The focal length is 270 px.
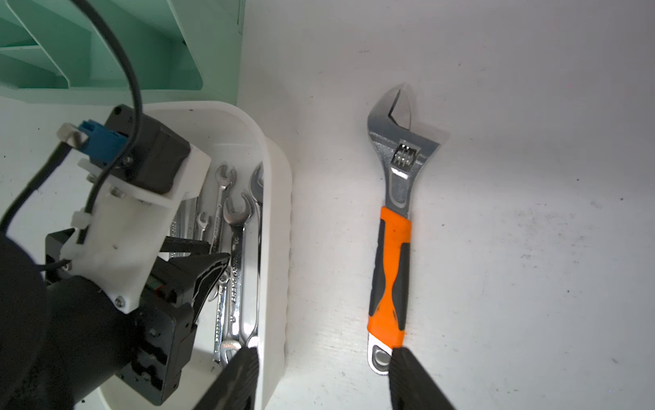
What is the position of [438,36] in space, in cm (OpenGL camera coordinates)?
(8.2, 11.7, -20.6)

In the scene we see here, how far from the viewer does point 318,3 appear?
9.02 inches

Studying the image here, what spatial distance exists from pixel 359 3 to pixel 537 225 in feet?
0.669

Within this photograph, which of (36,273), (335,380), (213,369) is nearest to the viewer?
(36,273)

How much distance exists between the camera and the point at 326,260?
23.0cm

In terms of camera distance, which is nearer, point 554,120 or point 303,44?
point 554,120

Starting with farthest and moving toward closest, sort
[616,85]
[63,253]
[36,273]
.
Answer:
1. [616,85]
2. [63,253]
3. [36,273]

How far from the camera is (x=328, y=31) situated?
22.7cm

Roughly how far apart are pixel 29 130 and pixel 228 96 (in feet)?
0.999

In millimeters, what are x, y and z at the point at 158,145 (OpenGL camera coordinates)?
(-88, 29, -137)

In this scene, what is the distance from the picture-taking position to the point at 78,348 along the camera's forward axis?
122mm

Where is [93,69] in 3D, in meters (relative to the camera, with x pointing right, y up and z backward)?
(-0.252, 0.136, -0.280)

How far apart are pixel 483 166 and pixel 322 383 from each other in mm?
209

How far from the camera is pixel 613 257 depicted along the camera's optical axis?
181 mm

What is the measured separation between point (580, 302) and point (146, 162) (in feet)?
0.909

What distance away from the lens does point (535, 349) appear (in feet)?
0.633

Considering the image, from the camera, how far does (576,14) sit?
18.5 centimetres

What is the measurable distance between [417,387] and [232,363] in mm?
54

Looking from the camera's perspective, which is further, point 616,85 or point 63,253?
point 616,85

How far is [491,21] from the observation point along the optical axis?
0.648ft

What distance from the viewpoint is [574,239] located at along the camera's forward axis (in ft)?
0.611

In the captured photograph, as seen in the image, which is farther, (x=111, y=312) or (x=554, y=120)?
(x=554, y=120)

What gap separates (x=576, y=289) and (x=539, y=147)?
0.299 feet
